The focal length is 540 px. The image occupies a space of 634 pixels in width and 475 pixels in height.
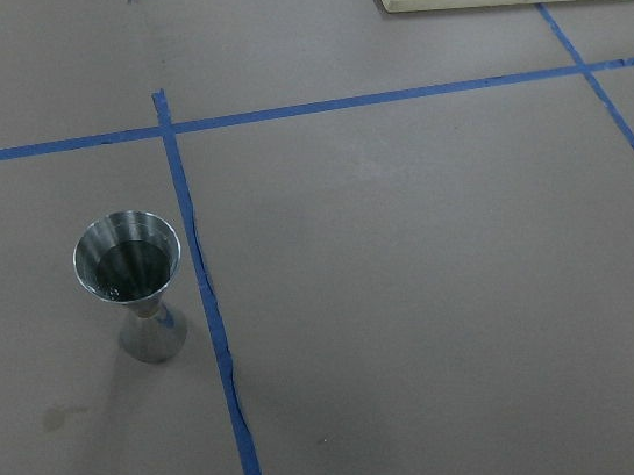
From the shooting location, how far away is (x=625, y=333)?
404mm

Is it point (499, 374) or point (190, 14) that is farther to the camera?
point (190, 14)

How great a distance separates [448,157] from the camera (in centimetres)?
45.6

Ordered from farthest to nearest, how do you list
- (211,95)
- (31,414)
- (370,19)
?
(370,19) → (211,95) → (31,414)

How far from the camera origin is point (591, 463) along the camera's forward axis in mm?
354

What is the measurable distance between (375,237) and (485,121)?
16.4 centimetres

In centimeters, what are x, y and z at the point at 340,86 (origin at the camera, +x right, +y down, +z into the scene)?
(2.0, -13.1, 47.4)

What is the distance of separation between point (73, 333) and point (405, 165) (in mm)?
277

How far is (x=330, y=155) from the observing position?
0.437m

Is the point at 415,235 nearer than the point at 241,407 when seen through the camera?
No

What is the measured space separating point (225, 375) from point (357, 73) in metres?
0.289

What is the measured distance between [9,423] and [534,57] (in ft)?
1.741

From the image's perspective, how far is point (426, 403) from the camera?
1.163 feet

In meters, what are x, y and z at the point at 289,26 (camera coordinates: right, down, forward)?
(-0.026, -0.194, 0.498)

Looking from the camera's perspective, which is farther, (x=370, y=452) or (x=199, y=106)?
(x=199, y=106)

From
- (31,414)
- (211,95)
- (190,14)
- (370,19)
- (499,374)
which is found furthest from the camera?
(370,19)

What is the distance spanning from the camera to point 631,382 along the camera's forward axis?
38.6cm

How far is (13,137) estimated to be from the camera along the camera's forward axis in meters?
0.397

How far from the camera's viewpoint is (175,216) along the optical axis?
388mm

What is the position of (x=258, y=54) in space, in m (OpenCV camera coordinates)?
(-0.051, -0.161, 0.476)

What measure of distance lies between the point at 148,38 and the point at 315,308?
0.914ft

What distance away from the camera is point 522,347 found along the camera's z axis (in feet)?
1.261

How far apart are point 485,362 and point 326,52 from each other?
0.977 feet
